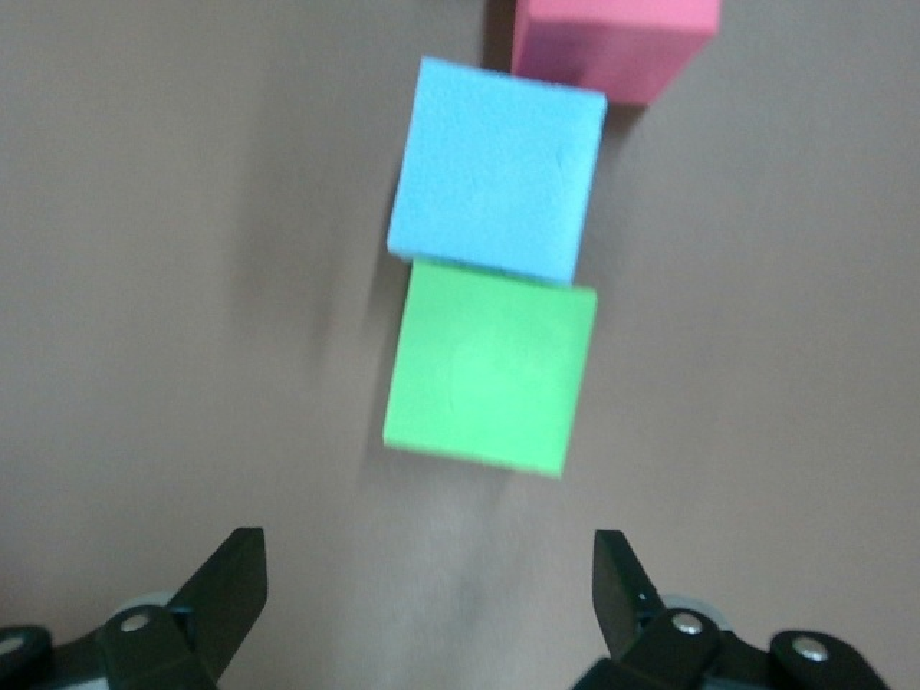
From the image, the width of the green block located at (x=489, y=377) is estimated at 0.060m.
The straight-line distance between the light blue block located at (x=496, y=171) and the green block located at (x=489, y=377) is 0.065m.
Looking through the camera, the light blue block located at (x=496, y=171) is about 0.174m away.
